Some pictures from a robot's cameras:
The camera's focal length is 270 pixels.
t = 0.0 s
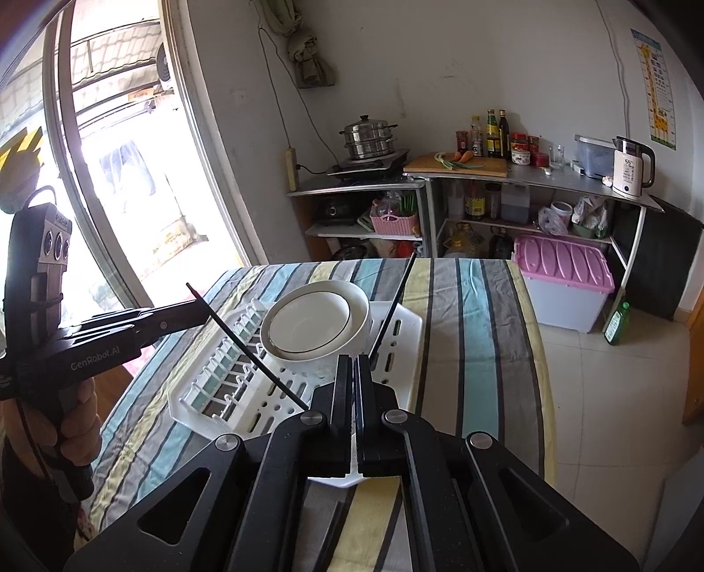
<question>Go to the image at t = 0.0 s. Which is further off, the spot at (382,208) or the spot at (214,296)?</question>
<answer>spot at (382,208)</answer>
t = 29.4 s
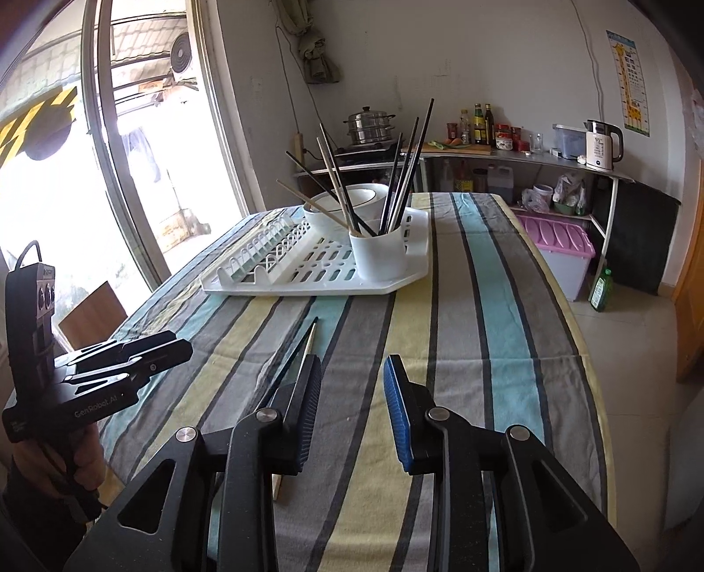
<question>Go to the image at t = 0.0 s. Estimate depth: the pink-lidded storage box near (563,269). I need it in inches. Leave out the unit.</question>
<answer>36.8</answer>
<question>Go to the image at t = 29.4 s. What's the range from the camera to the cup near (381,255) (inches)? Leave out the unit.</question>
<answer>12.5</answer>
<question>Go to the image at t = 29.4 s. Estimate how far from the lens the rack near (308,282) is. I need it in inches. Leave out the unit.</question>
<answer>14.8</answer>
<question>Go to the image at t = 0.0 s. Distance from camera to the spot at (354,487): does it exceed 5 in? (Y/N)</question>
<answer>Y.</answer>
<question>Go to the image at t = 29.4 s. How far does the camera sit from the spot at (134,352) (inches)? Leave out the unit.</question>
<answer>6.9</answer>
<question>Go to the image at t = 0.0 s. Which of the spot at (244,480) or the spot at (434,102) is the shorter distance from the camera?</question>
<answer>spot at (244,480)</answer>
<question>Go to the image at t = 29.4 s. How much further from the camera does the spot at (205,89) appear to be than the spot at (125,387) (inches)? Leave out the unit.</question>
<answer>33.0</answer>
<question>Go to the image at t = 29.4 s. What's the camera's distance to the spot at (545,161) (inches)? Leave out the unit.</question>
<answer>34.2</answer>
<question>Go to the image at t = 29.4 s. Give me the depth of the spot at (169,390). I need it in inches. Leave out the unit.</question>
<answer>10.1</answer>
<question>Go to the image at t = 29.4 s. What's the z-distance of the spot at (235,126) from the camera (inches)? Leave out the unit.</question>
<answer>42.9</answer>
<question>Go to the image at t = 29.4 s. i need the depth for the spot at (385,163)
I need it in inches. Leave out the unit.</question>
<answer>46.8</answer>
